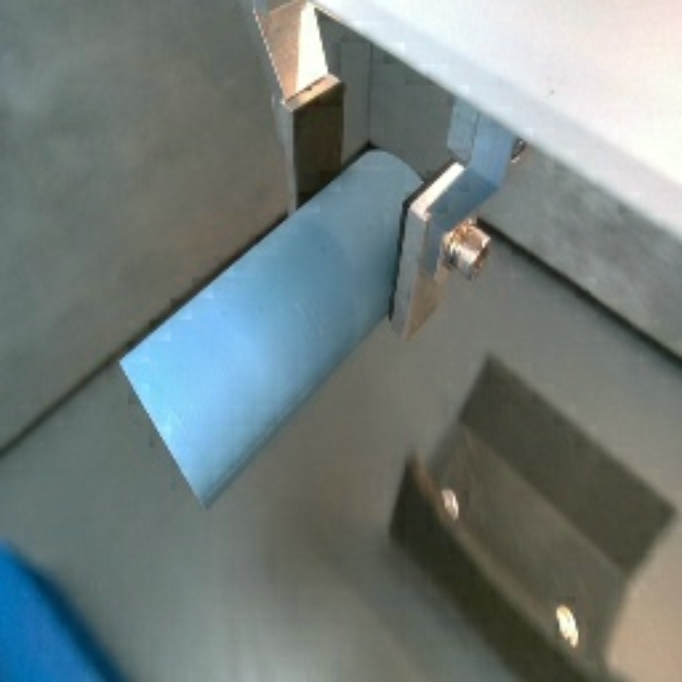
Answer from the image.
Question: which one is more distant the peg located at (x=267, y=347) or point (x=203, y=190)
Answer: point (x=203, y=190)

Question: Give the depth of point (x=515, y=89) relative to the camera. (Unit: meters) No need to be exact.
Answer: 0.06 m

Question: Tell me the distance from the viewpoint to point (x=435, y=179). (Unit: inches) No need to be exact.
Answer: 5 in

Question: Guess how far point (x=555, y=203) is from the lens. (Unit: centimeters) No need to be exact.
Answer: 35 cm

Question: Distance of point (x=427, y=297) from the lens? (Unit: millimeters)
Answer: 138 mm

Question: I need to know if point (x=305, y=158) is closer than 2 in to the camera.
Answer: nope

